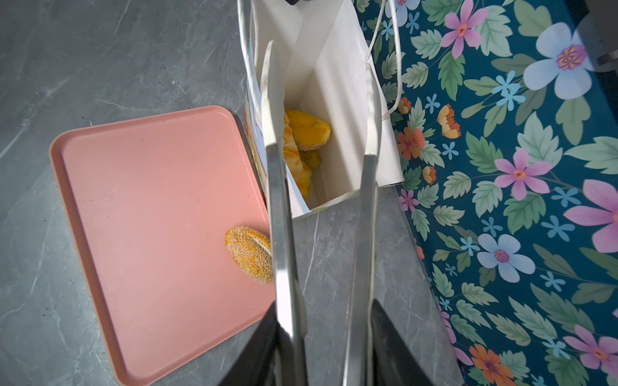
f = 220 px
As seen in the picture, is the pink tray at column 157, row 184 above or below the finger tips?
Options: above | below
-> above
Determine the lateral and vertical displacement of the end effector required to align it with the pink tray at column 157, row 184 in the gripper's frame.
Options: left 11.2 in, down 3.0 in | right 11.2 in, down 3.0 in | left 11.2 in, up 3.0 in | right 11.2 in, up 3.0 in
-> left 11.2 in, down 3.0 in
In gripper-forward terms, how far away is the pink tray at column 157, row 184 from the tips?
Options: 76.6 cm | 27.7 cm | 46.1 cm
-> 27.7 cm
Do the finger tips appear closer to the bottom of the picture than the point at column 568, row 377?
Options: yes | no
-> no
